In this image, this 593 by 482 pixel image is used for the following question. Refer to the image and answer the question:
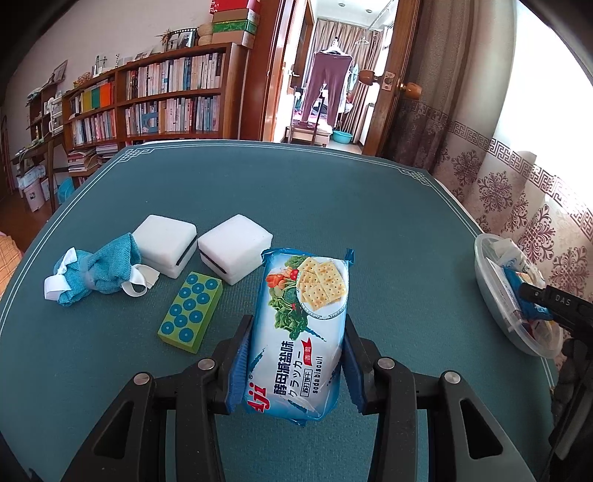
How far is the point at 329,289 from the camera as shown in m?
0.107

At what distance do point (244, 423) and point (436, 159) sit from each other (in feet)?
3.076

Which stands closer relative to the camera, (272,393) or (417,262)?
(272,393)

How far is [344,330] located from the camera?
0.103 metres

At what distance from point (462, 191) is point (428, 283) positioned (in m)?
0.689

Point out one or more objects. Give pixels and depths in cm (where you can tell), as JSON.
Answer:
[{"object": "bookshelf", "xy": [167, 100], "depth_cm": 90.8}, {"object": "crumpled blue cloth", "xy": [96, 274]}, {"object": "blue-and-white soda biscuit pack", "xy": [308, 297], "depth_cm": 10.5}, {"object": "teal table mat", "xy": [334, 208], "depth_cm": 29.5}, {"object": "bowl", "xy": [493, 297], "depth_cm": 18.1}]

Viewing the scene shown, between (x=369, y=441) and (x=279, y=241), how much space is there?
19.9 cm

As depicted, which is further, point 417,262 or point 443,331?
point 417,262

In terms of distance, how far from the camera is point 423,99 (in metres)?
0.615

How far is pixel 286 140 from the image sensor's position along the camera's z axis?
294.6 centimetres

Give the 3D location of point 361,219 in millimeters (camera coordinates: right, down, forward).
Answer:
(83, -54, 288)

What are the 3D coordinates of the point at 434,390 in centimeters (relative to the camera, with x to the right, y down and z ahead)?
(5.1, 4.8, 6.4)

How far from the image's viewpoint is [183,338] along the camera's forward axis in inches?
5.21

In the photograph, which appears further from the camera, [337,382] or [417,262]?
[417,262]

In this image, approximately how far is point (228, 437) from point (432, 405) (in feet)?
0.380

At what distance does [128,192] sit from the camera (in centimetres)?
26.2

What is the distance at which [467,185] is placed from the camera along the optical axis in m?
0.629

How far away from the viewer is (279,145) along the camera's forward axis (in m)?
0.441
